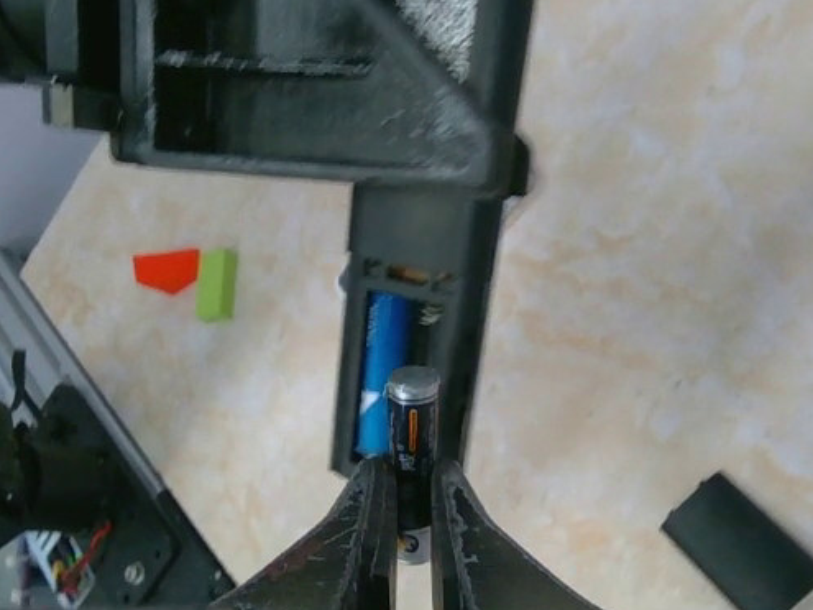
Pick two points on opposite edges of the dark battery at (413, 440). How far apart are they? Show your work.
True size ≈ 3.7 cm
Opposite edges: (413, 367), (413, 561)
Apparent size = 561 - 367 = 194 px
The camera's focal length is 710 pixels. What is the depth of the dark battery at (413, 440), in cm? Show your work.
Depth = focal length × true size / apparent size = 710 × 3.7 / 194 = 13.5 cm
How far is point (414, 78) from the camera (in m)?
0.149
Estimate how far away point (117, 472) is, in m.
0.517
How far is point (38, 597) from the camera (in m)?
0.541
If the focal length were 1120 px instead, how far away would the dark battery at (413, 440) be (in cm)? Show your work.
Depth = focal length × true size / apparent size = 1120 × 3.7 / 194 = 21.4 cm
